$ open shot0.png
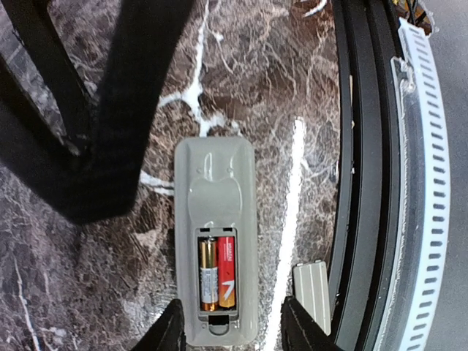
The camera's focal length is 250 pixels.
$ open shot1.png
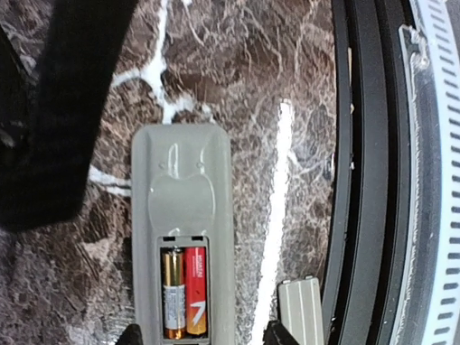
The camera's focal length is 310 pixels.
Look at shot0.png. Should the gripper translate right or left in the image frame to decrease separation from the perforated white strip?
Right.
